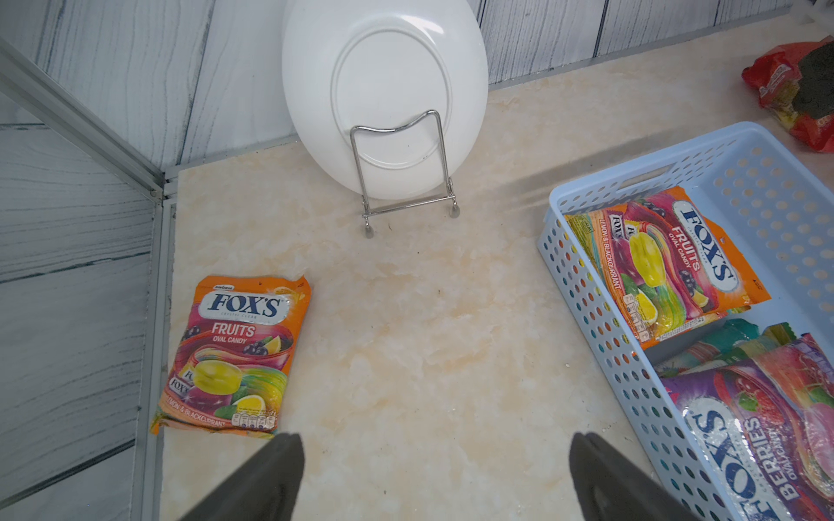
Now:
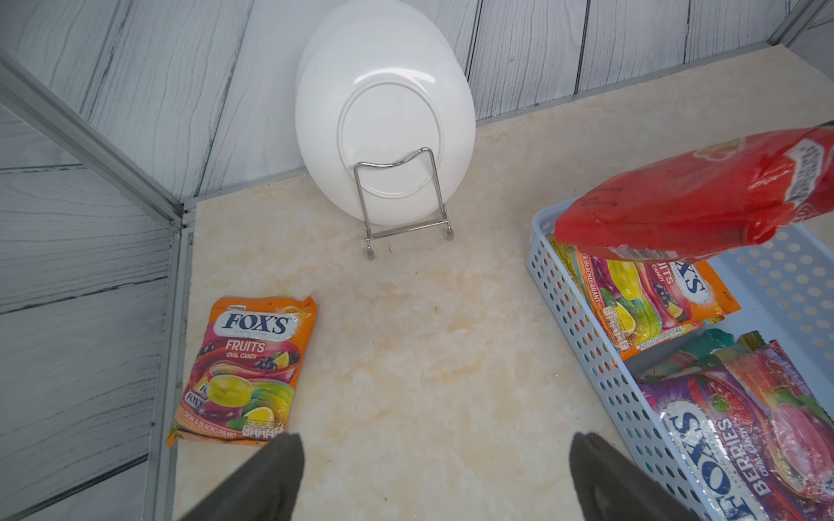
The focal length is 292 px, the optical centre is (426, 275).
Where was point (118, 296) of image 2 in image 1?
[94, 273]
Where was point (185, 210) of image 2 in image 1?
[167, 179]
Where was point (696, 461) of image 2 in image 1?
[719, 463]
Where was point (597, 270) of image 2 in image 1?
[618, 254]
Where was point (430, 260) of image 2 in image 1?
[433, 239]
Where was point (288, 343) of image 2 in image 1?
[279, 326]
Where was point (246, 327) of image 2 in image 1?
[234, 309]
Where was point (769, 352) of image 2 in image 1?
[803, 346]
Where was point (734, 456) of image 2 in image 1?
[760, 458]
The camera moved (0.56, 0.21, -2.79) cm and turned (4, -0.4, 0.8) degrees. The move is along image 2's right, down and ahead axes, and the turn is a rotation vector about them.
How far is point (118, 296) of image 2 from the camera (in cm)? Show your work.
Same point in image 1: (94, 273)
Lens distortion: small
Corrected for the turn = (94, 273) rotated by (-4, 0.4, -0.8) degrees = (98, 298)
Disparity in x = 98 - 118 = -20 px
Pixels from centre = 98 - 426 = -328 px
Depth = (focal length × move right - pixels from centre × move ahead) / disparity = (292 × 0.56 - (-328) × (-2.79)) / (-20) = (163.52 - 915.12) / (-20) = -751.6 / (-20) = 37.6 cm
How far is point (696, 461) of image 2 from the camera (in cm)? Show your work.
Same point in image 1: (719, 463)
Lens distortion: small, but non-square pixels can throw off triangulation
Depth by eye ≈ 23.8 cm
